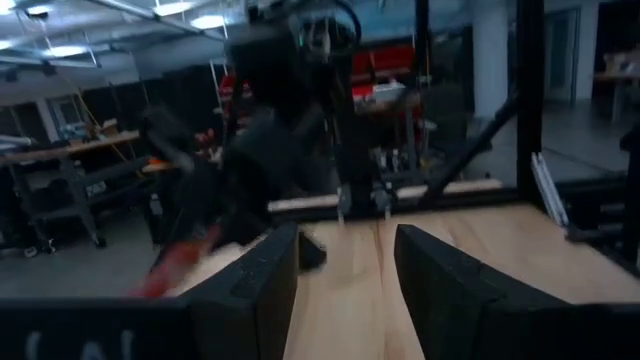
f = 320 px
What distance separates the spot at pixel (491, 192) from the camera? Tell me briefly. That's 0.74 meters.
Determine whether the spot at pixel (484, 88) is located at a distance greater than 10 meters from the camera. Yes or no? no
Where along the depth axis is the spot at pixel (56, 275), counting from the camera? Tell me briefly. 2.74 meters or so.
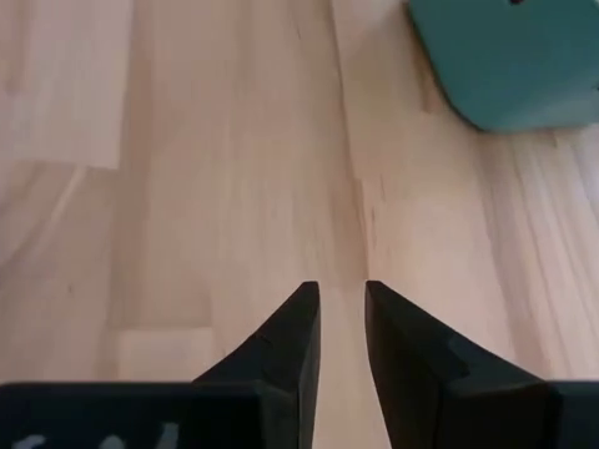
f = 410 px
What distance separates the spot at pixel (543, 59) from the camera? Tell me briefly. That's 0.25 meters.
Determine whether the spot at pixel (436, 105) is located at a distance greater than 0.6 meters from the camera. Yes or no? no
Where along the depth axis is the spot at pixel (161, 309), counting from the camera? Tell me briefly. 0.19 meters or so.
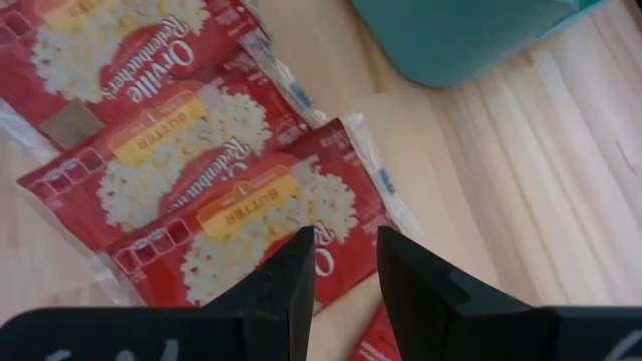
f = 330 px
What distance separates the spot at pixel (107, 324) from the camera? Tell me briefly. That's 0.03 meters.
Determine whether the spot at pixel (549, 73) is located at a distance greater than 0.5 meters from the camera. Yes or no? no
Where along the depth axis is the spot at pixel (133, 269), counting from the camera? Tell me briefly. 0.18 meters or so.
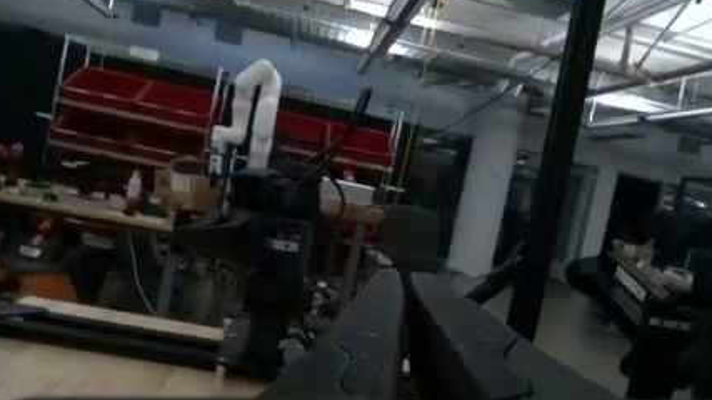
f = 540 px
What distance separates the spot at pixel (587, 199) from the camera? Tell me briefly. That's 4.80 meters.
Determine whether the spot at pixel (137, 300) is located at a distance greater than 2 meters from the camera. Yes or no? yes
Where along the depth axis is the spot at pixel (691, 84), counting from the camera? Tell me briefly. 4.48 meters or so.
